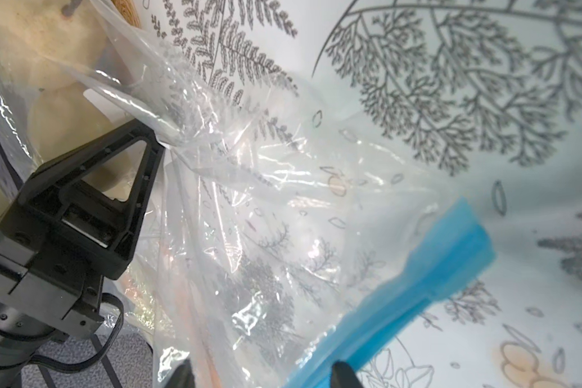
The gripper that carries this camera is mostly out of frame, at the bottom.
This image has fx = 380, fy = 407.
fingertip offset to the pear near (27, 4) ... Left by 12 centimeters, up by 7 centimeters and forward by 14 centimeters.
